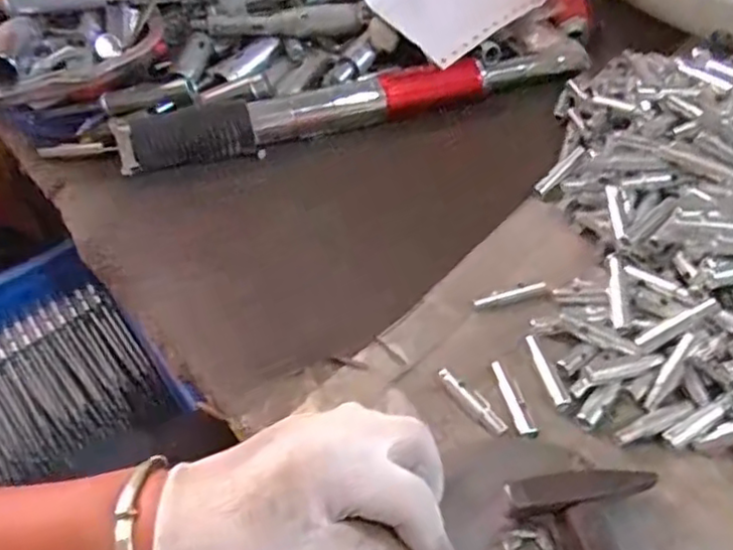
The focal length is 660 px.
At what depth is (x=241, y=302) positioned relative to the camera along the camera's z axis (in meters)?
0.66

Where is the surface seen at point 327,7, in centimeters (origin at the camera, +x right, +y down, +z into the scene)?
(-3.5, -23.9, 58.8)

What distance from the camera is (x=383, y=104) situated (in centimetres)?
56.4

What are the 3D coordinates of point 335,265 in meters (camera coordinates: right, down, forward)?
(-0.031, -0.010, 0.670)

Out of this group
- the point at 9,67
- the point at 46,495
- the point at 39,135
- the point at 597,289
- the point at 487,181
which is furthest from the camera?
the point at 487,181

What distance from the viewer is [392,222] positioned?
0.66 metres

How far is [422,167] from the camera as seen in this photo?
0.62 metres

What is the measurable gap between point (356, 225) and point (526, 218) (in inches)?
7.91

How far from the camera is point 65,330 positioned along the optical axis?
0.68m

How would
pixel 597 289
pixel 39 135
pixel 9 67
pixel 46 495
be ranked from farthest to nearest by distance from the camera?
1. pixel 39 135
2. pixel 9 67
3. pixel 597 289
4. pixel 46 495

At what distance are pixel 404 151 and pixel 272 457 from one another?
37.0cm

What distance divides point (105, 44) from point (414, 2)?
32.5cm

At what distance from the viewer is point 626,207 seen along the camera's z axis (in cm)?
45.8

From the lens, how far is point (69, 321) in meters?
0.69

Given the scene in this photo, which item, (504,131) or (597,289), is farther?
(504,131)

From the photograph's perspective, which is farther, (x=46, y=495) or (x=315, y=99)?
(x=315, y=99)

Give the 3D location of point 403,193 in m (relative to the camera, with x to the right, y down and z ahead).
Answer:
(0.036, -0.078, 0.635)

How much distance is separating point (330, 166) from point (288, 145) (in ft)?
0.15

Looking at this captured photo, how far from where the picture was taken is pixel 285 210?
605 millimetres

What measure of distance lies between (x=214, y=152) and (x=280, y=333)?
0.23m

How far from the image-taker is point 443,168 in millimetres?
628

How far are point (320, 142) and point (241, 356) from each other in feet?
0.83
